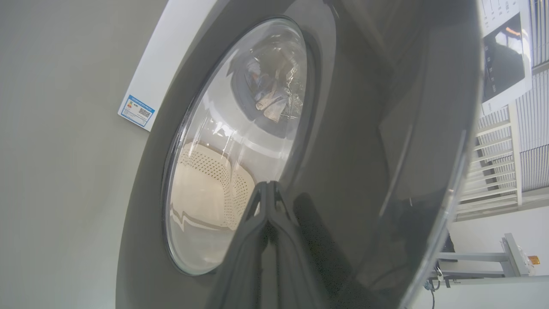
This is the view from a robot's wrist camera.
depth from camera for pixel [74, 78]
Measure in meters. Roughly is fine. 0.56 meters
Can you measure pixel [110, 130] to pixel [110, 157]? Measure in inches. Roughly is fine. 3 inches
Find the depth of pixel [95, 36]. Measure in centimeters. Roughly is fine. 64 centimeters
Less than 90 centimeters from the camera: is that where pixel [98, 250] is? yes
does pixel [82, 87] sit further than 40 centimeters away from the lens yes
